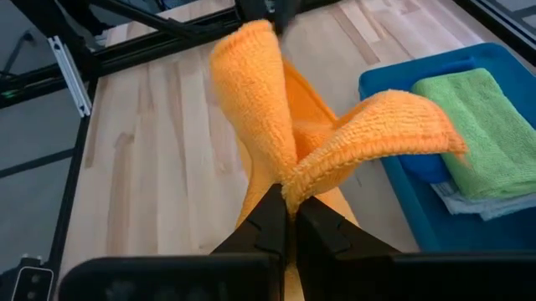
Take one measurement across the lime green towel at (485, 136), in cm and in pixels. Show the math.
Actual size: about 15.6 cm
Edge pixels: (457, 73), (512, 196)
Size in pixels = sqrt((512 - 457)^2 + (196 - 73)^2) = 135 px
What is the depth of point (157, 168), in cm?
42.6
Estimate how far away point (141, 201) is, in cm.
39.8
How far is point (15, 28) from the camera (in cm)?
263.0
